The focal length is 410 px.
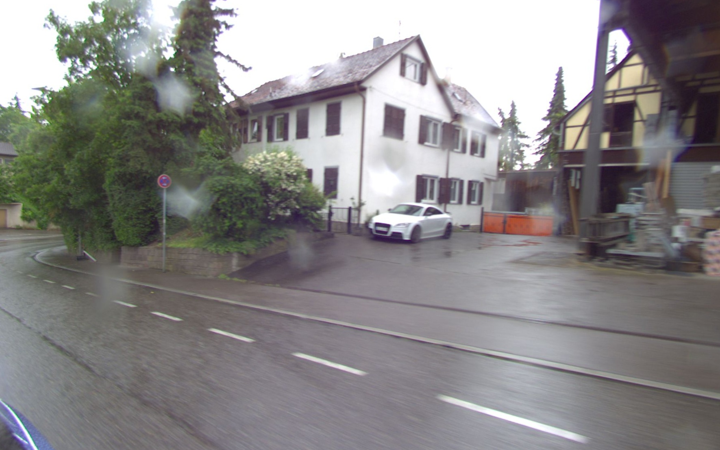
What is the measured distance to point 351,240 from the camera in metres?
14.1

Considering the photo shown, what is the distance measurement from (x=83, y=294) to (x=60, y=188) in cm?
1007

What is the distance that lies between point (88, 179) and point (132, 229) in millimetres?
3949

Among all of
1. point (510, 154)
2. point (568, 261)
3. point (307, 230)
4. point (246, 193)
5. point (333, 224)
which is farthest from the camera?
point (510, 154)

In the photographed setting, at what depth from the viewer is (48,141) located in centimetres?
1599

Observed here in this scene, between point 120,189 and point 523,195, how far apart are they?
26142mm

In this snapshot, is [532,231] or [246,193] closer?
[246,193]

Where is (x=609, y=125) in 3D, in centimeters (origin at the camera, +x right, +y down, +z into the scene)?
(1190, -464, 1989)

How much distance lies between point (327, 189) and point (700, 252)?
1219cm

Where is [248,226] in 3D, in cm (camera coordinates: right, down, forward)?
(-330, 4, 1185)

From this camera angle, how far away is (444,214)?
16.0 metres

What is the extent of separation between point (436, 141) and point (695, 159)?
1060cm

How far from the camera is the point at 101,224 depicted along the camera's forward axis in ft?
56.5

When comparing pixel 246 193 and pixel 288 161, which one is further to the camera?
pixel 288 161

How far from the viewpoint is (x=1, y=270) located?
49.4ft

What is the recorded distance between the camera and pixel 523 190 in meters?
30.4

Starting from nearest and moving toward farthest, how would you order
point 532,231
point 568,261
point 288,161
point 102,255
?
point 568,261 → point 288,161 → point 102,255 → point 532,231

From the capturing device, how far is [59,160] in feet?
52.4

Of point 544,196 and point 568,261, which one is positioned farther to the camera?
point 544,196

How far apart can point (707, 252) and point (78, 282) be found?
16182 millimetres

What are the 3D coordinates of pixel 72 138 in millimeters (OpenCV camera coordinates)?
(-12433, -3652, 17079)

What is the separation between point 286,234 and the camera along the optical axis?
13137 millimetres

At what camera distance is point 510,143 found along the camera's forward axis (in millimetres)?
36977
